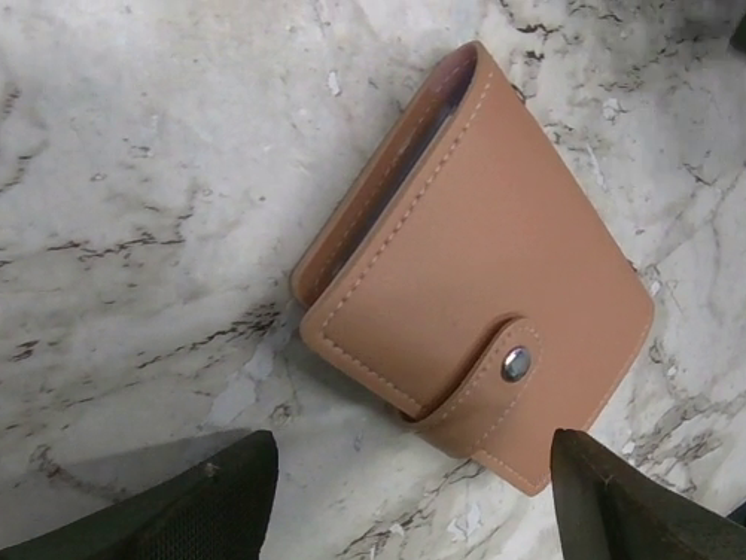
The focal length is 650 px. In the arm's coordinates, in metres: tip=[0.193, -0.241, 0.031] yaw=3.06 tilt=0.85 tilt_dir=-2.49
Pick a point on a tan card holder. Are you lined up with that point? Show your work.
Tan card holder: at (471, 288)
Going straight down, the gripper lands at: (353, 410)
Gap right in the image: about 0.020 m
Gap up in the image: about 0.033 m
Image right, in the arm's axes = (cos(yaw), sin(yaw)) = (cos(3.06), sin(3.06)) = (-0.997, 0.082)
Image up, in the arm's axes = (-sin(yaw), cos(yaw)) = (-0.082, -0.997)
Move = gap right * image right + gap up * image up = 0.020 * (-0.997, 0.082) + 0.033 * (-0.082, -0.997) = (-0.023, -0.031) m
Goal = tip + move = (0.193, -0.241) + (-0.023, -0.031) = (0.170, -0.272) m
Distance to move = sqrt((-0.023)^2 + (-0.031)^2) = 0.039 m
Lined up (within 0.02 m)? 0.039 >= 0.02, so no
